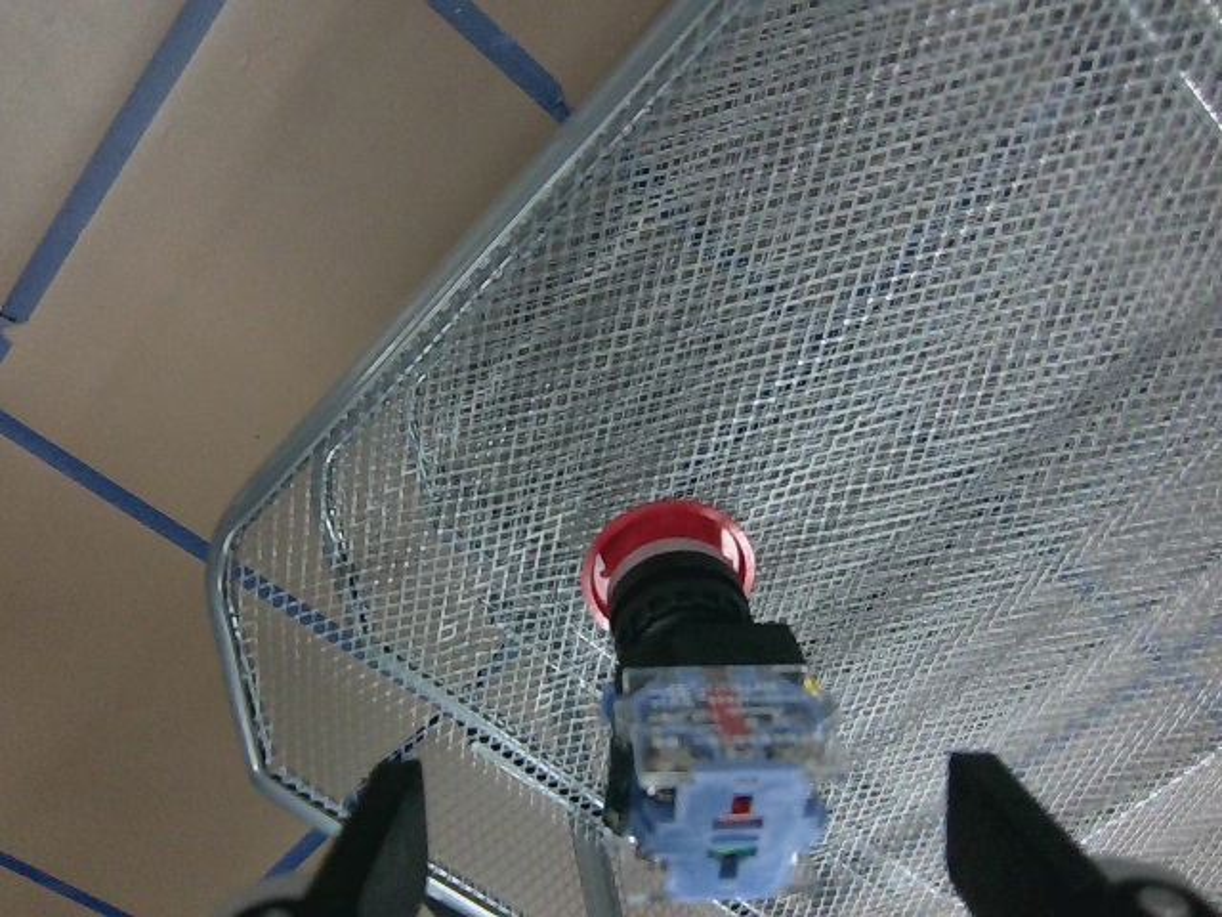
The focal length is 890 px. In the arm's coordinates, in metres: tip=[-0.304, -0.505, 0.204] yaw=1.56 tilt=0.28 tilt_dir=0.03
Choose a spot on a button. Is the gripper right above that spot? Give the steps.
Button: pixel (703, 736)
Where the gripper would land: (680, 778)
Gap right in the picture ≈ 0.004 m
Gap up in the picture ≈ 0.009 m
Picture right, in the arm's axes = (cos(yaw), sin(yaw)) = (cos(1.56), sin(1.56)) = (0.011, 1.000)
Picture up, in the arm's axes = (-sin(yaw), cos(yaw)) = (-1.000, 0.011)
Move = gap right × picture right + gap up × picture up = 0.004 × (0.011, 1.000) + 0.009 × (-1.000, 0.011) = (-0.009, 0.004) m
Target = tip + move = (-0.304, -0.505) + (-0.009, 0.004) = (-0.313, -0.501) m
Distance to move = √((-0.009)² + 0.004²) = 0.010 m
Lined up (within 0.02 m)? 0.010 < 0.02, so yes
